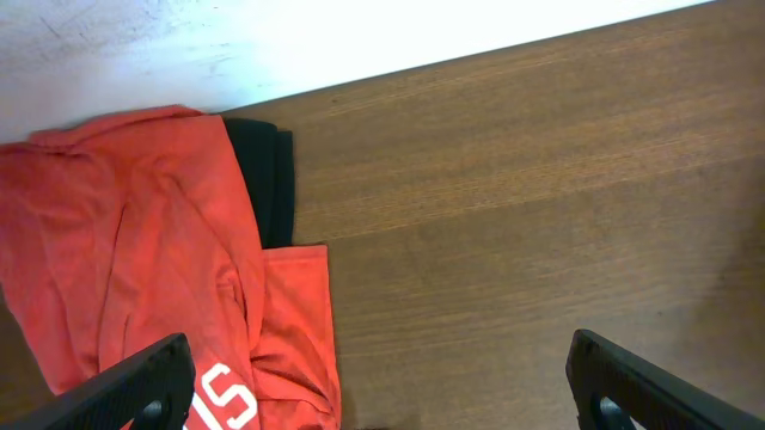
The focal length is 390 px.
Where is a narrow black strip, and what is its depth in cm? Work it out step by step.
Pixel: (265, 169)
Opposite edges: (256, 120), (292, 238)
Size in pixels = sqrt((292 - 256)^2 + (238 - 120)^2) = 123 px
Physical size: about 11.8 cm
Depth = focal length * physical size / size in pixels = 390 * 11.8 / 123 = 37.4 cm
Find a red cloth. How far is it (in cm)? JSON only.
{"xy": [121, 263], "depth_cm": 33.5}
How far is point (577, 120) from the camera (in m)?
0.345
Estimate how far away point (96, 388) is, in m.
0.066
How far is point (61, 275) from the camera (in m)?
0.355
